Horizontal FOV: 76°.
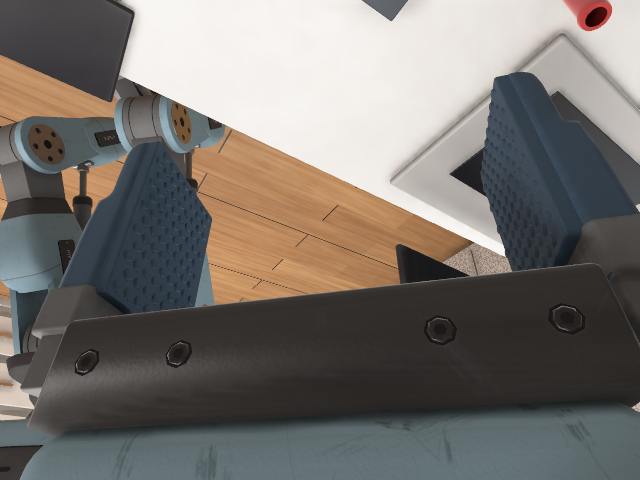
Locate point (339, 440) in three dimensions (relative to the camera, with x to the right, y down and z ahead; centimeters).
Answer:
(0.3, 2.7, 5.6)

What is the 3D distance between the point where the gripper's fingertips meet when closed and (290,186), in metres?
1.63

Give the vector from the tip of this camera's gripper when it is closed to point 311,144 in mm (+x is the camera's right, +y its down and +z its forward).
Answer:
(-15, -119, 487)

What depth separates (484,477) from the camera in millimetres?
49

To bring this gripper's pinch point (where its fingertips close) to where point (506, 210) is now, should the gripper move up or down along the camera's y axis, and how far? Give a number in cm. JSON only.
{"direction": "down", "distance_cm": 1.7}

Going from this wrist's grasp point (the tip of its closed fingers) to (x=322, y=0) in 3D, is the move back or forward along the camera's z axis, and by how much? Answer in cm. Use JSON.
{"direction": "forward", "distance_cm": 32.3}

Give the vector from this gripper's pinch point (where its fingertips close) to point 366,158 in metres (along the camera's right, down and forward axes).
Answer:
(0.070, -0.102, 0.509)

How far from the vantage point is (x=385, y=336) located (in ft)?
0.21

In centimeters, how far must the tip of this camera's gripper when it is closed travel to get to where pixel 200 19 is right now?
43.3

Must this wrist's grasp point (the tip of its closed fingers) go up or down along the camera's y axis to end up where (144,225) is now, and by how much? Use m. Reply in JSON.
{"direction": "down", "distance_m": 0.022}

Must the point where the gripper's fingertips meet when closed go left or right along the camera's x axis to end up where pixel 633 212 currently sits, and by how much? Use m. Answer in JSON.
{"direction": "right", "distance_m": 0.054}

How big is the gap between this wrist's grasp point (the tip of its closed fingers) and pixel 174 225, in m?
0.05

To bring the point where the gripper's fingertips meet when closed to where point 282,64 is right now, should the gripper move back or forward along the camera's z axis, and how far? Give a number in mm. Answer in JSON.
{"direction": "forward", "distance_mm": 384}

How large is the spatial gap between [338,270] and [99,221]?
2.19m

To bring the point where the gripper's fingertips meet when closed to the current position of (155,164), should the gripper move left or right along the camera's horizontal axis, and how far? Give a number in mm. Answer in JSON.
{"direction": "left", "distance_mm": 50}

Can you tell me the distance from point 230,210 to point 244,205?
78mm

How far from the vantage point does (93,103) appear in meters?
1.42

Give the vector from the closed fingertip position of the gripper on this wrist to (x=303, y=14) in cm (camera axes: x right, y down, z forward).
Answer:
(-2.1, -23.1, 33.5)

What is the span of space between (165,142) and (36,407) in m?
0.86

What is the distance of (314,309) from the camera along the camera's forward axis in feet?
0.23
